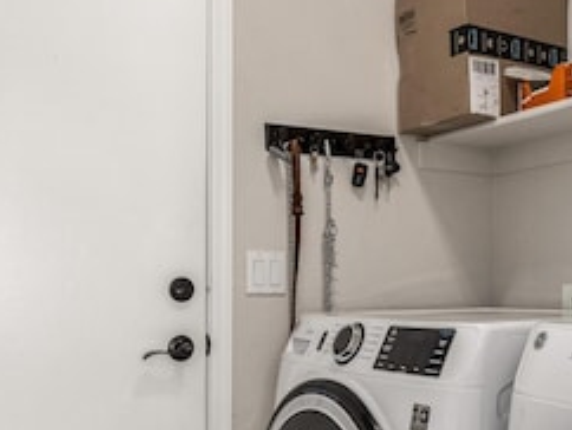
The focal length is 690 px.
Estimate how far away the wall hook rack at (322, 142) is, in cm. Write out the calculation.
Edge pixels: (263, 137), (397, 149)
Physical size ≈ 38.4 cm
Apparent size = √((397 - 263)² + (149 - 137)²) = 135 px
Distance = focal length · physical size / apparent size = 690 · 38.4 / 135 = 196.3 cm
